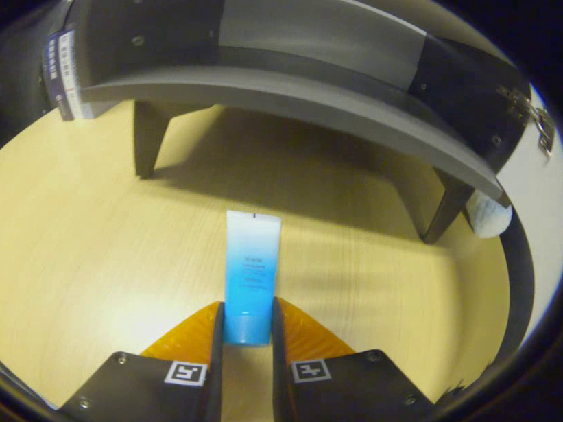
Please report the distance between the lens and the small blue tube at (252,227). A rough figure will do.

approximately 15 cm

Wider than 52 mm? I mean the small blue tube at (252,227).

no

